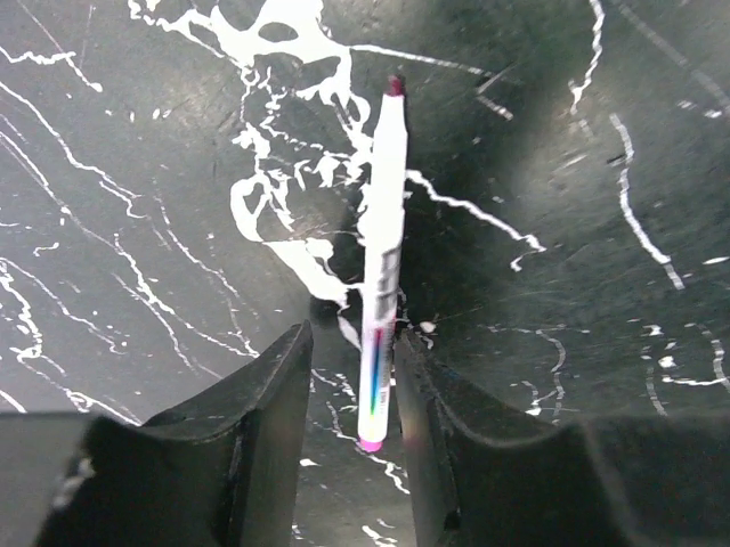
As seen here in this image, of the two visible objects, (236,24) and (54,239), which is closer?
(236,24)

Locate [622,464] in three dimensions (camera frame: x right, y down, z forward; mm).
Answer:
(19, 13, 31)

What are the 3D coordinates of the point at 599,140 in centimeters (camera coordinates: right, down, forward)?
(5.8, -3.2, 10.5)

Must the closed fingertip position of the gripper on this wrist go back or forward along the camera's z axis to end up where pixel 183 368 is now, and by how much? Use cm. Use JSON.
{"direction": "forward", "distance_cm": 3.3}

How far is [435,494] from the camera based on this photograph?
0.221 feet

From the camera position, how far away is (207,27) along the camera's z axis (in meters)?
0.109

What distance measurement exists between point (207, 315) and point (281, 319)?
0.029 metres

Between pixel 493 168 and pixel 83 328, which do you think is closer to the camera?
pixel 493 168

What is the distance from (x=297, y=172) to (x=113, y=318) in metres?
0.103

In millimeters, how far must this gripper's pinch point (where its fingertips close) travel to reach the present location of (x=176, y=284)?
64

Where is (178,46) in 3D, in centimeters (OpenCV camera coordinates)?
(-4.5, -5.8, 11.3)

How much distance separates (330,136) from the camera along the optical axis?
11.8 centimetres

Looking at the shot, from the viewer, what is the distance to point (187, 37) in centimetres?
11.1

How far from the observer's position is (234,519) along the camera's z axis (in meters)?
0.065

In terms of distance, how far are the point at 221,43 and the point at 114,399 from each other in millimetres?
167

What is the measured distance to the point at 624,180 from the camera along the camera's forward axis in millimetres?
109

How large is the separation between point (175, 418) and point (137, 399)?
149mm

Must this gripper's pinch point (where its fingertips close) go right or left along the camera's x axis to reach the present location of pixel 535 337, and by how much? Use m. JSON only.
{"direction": "right", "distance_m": 0.058}

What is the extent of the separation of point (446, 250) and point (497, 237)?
15 mm

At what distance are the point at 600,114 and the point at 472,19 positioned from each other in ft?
0.120

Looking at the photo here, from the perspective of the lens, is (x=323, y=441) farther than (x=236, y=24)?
Yes

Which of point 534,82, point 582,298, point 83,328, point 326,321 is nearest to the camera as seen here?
point 534,82

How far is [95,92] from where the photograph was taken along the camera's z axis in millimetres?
124

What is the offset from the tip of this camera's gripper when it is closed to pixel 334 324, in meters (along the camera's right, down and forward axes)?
(-0.006, -0.003, 0.004)

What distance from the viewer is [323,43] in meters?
0.106

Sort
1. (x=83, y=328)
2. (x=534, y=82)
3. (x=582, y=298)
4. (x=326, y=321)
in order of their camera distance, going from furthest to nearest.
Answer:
(x=83, y=328)
(x=326, y=321)
(x=582, y=298)
(x=534, y=82)

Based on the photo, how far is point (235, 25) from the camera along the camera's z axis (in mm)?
107
